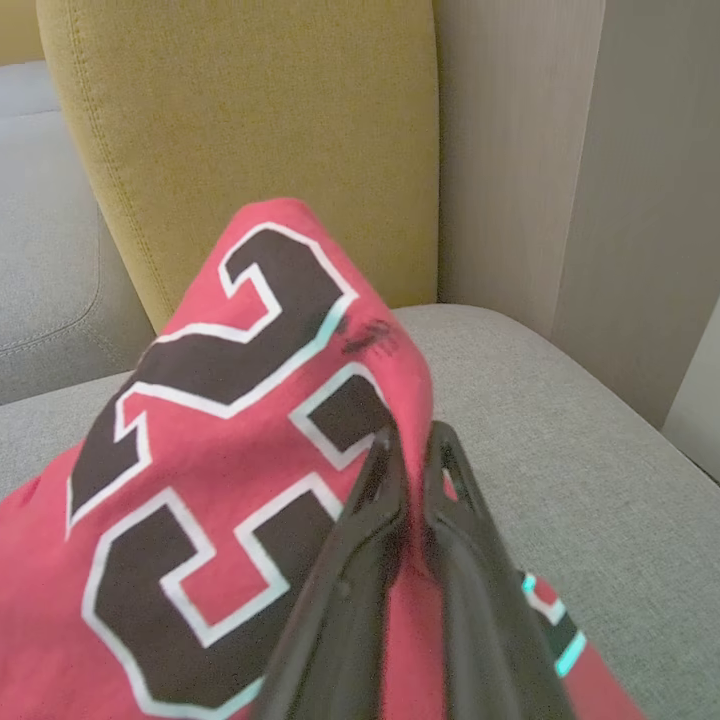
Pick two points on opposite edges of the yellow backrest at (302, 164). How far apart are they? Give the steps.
Physical size ≈ 29.4 cm
Edges: (85, 164), (438, 164)
Size in pixels = 438 − 85 = 353 px
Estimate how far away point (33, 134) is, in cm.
94.8
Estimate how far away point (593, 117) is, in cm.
32.8
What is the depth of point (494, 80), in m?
0.392
